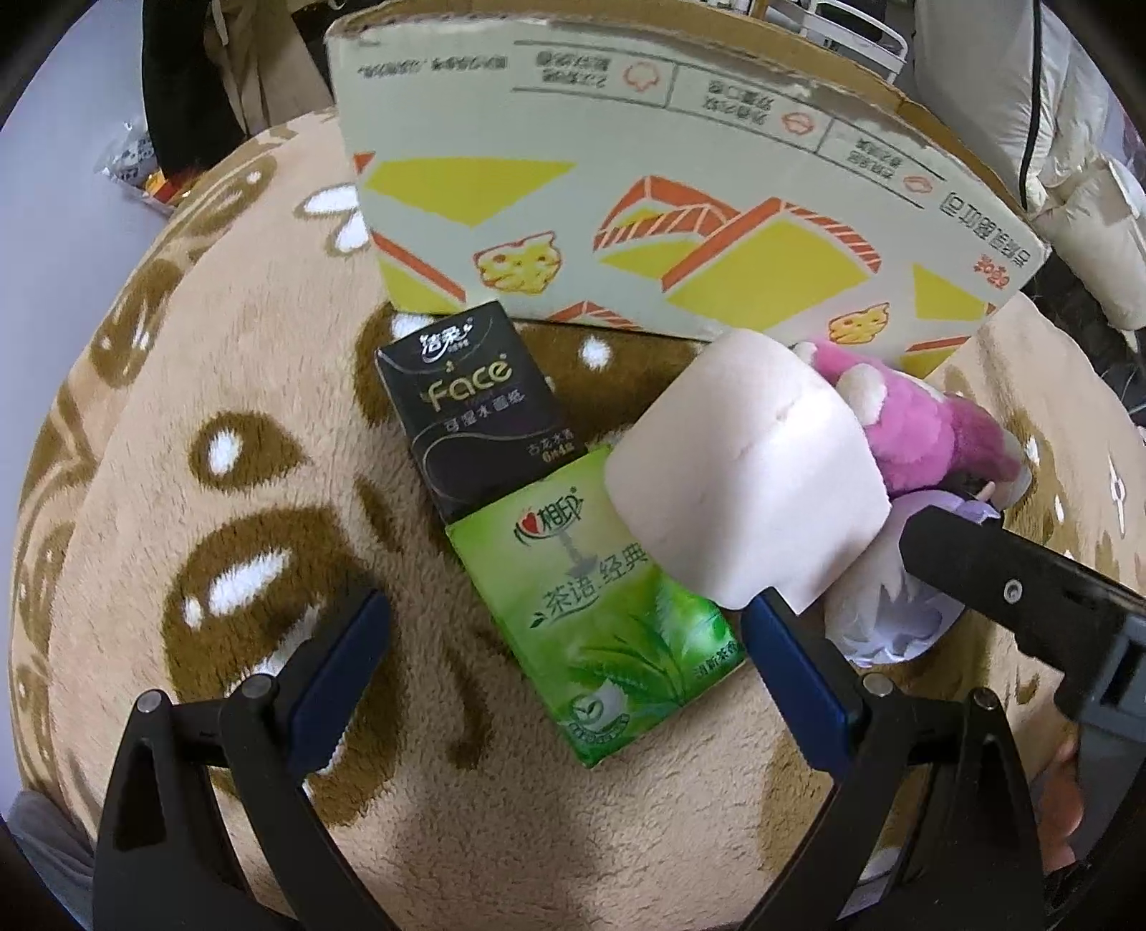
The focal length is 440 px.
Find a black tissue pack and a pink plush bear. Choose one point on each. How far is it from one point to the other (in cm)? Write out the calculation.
Black tissue pack: pixel (477, 409), depth: about 12.8 cm
Pink plush bear: pixel (925, 437), depth: about 10.6 cm
Offset across the image: about 14.1 cm
Depth offset = 12.8 - 10.6 = 2.2 cm
Straight-line distance = sqrt(offset across the image^2 + depth offset^2) = sqrt(14.1^2 + 2.2^2) = 14.3 cm
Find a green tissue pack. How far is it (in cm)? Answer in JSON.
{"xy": [599, 620], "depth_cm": 10.4}
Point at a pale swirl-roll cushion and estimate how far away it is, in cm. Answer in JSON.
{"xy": [749, 477], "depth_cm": 8.7}
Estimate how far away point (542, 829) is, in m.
0.11
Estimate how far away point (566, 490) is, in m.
0.12
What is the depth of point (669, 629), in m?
0.10
